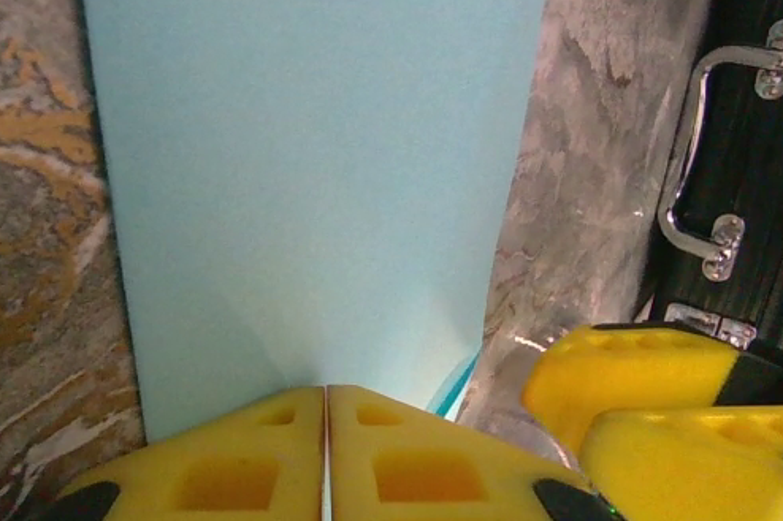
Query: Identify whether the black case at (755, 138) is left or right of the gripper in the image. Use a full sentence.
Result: Measured against the claw, the black case at (755, 138) lies right.
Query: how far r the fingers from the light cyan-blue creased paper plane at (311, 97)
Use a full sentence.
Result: The light cyan-blue creased paper plane at (311, 97) lies roughly 49 mm from the fingertips.
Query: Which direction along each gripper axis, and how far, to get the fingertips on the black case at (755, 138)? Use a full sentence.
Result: Measured from the fingertips in the gripper frame, the black case at (755, 138) lies 206 mm right, 34 mm down and 208 mm forward.
